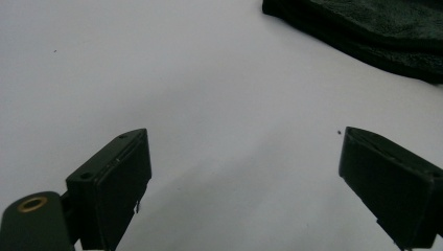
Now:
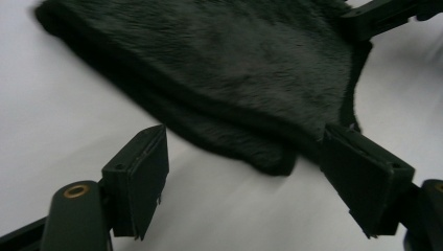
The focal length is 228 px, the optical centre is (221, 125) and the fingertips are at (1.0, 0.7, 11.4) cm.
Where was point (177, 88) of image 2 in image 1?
[368, 33]
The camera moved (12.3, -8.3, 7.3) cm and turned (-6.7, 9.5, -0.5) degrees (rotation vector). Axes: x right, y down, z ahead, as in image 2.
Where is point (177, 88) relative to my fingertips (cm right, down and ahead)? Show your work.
Same point in image 1: (368, 33)
Lens distortion: small
With the camera's turn undone = (368, 33) rotated by (6.7, -9.5, 0.5) degrees = (326, 11)
Shift in x = 326 - 177 = 149 px
Pixels from centre = 326 - 221 = 105 px
Depth = (focal length × move right - pixels from centre × move ahead) / shift = (228 × 12.3 - 105 × 7.3) / 149 = (2804.4 - 766.5) / 149 = 2037.9 / 149 = 13.7 cm
Right of the camera = (x - centre x) × depth / focal length = (177 - 221) × 13.7 / 228 = -2.6 cm
Down from the camera = (y - centre y) × depth / focal length = (88 - 125) × 13.7 / 228 = -2.2 cm
Offset = (right, down, depth) - fingertips = (-2.6, -2.2, 13.7) - (1.0, 0.7, 11.4) = (-3.6, -2.9, 2.3) cm
Is that point where the fingertips would close? no
